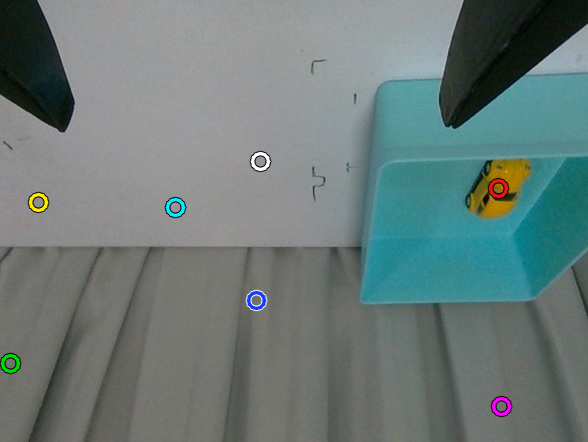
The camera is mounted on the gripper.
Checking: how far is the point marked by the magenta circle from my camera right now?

About 0.504 metres.

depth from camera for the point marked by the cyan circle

About 0.656 metres.

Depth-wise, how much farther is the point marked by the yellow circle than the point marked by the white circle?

About 0.121 metres.

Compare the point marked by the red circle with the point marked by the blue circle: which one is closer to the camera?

The point marked by the red circle.

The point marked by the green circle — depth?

About 0.563 metres.

